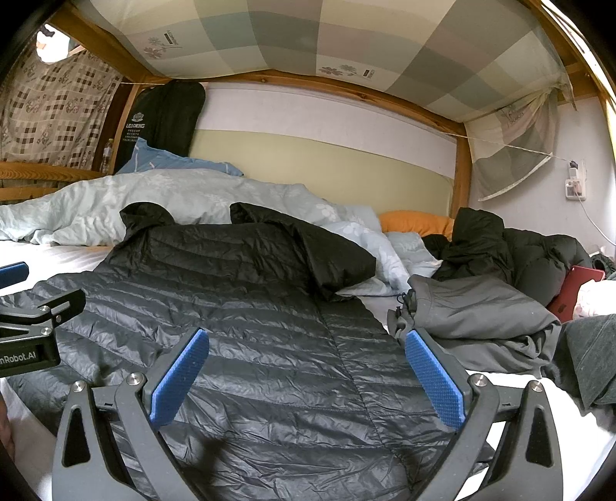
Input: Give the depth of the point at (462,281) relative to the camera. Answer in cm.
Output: 38.3 cm.
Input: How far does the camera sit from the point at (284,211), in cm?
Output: 78.2 cm.
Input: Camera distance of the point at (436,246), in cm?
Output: 81.3 cm.
